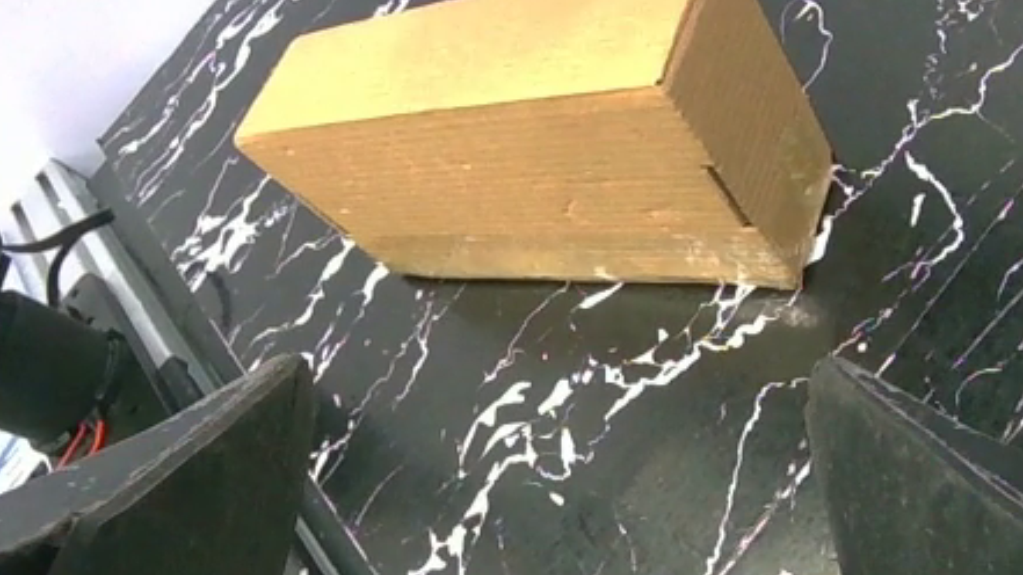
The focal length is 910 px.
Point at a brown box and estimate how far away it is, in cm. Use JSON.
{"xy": [597, 124], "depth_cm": 23.6}
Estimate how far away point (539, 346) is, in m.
0.32
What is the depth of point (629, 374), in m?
0.30
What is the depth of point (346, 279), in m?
0.41
